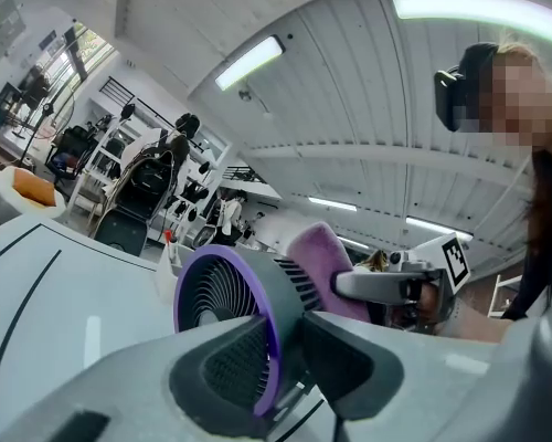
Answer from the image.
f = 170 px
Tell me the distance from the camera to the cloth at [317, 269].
About 16 centimeters from the camera.
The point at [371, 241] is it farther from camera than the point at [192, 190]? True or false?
true
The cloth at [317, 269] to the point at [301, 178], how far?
That's roughly 415 centimeters.
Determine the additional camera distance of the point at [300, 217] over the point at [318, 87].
It's 364 centimeters farther away.
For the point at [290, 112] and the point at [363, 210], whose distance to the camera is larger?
the point at [363, 210]
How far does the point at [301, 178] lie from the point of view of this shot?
About 410 centimeters from the camera.
